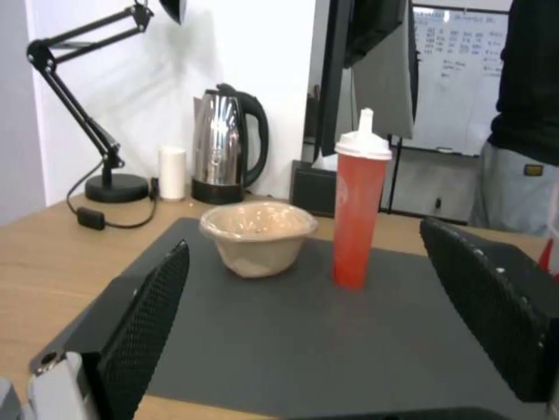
**How far is pixel [142, 374] located from pixel [117, 139]? Measure in cm. Tell me briefly.**
I'd say 96.5 centimeters.

**How far are pixel [428, 111] and pixel [172, 212] from each other? Measure in cm. Tell me briefly.**
About 279.9 centimeters.

**How far from the camera would you say pixel [142, 374] is? Measure in cm. Tell me briefly.**
Somewhere near 8.4 centimeters.

**Of pixel [170, 43] and pixel [420, 181], which one is farther from the camera? Tell me briefly.**
Pixel [420, 181] is more distant.

**what's the gap in depth from pixel [172, 212] to pixel [117, 139]
Measure in cm. Tell me briefly.**
Roughly 21.8 centimeters farther from the camera.

**the depth at pixel [428, 111]? Measure in cm. Tell me briefly.**
Roughly 278.3 centimeters.

**Depth of pixel [110, 83] from the viewer? Measure in cm. Tell me briefly.**
I'd estimate 86.1 centimeters.

